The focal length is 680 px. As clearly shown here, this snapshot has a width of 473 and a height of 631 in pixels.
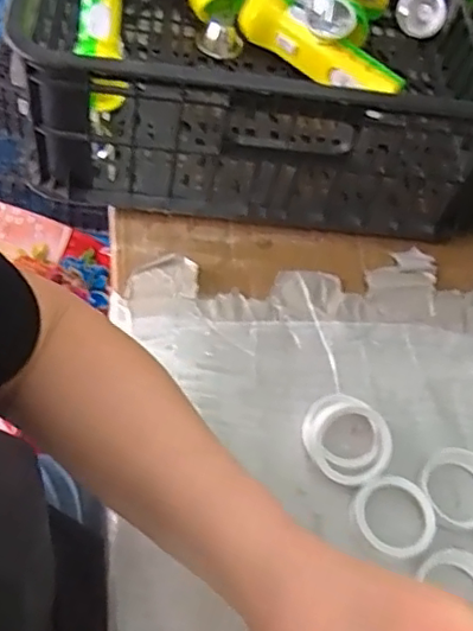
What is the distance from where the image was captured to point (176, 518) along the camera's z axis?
300mm

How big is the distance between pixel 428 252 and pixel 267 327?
16.1 cm

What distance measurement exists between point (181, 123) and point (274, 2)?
0.428 ft

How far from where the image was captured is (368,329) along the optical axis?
0.53m

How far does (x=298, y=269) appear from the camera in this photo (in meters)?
0.54

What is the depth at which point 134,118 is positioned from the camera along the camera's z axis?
22.26 inches

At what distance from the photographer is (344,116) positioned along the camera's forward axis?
46.9cm

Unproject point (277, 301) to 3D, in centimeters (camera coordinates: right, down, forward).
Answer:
(3.0, -0.8, 52.0)

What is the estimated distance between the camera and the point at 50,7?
0.53m

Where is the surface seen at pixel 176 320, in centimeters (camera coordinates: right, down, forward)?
(-4.4, 0.6, 48.9)

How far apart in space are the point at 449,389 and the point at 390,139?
0.24 m

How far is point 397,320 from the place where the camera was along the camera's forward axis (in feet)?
1.75

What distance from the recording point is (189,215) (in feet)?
1.77

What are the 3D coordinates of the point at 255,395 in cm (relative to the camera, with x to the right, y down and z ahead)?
(1.3, 5.8, 47.4)

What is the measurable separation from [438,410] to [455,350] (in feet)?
0.19

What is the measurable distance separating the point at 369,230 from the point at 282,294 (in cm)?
10.3

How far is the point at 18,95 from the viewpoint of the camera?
3.813 ft
